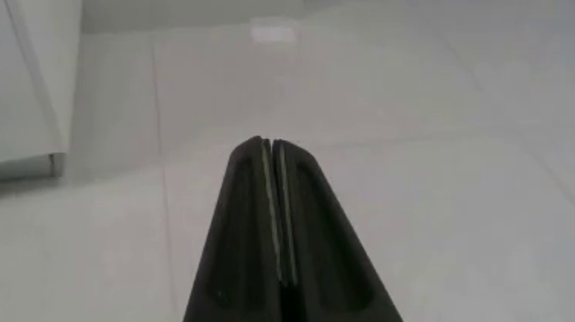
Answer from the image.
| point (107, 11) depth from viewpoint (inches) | 50 |
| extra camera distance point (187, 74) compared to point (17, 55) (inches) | 19 |
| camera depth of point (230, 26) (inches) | 51 |
